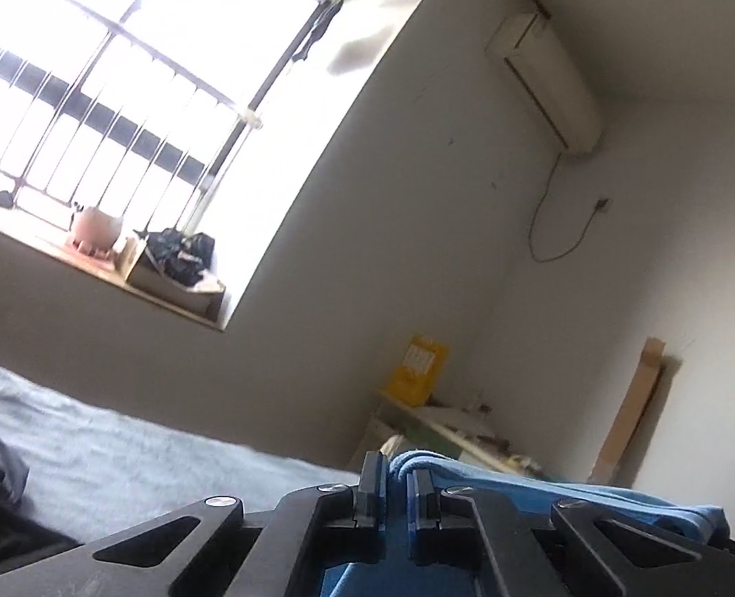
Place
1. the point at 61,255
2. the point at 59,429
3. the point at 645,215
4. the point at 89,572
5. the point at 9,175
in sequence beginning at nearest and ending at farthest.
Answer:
the point at 89,572, the point at 59,429, the point at 61,255, the point at 9,175, the point at 645,215

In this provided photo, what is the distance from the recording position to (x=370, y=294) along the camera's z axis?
194.0 centimetres

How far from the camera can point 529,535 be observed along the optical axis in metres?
0.079

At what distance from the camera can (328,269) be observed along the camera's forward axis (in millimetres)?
1811

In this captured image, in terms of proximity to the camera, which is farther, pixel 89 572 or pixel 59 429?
pixel 59 429

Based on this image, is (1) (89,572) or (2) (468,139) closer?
(1) (89,572)

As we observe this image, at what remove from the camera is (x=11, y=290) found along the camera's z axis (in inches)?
47.24

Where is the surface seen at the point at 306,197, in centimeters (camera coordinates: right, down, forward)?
(-20.6, -34.0, 170.6)

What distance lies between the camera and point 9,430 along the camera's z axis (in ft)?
1.918

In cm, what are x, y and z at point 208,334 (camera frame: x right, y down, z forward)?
(-51.4, 11.0, 160.7)

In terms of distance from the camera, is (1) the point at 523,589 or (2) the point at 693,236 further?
(2) the point at 693,236

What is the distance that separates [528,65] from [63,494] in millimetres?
2141

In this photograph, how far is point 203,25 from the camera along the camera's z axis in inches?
77.31

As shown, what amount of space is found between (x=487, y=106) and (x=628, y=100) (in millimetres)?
875

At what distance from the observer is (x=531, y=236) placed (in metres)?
2.381

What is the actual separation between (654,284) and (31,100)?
2.653 m

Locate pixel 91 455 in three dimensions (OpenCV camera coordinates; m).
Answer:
(-0.421, 0.225, 0.670)

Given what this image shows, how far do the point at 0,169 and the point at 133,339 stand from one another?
0.995m

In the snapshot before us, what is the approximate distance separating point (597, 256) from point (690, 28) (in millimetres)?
1123

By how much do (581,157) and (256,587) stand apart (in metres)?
2.644

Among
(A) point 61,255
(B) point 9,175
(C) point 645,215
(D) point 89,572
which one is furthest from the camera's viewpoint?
(C) point 645,215

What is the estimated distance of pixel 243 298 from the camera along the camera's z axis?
1660 mm

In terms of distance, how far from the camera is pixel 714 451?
1.473m
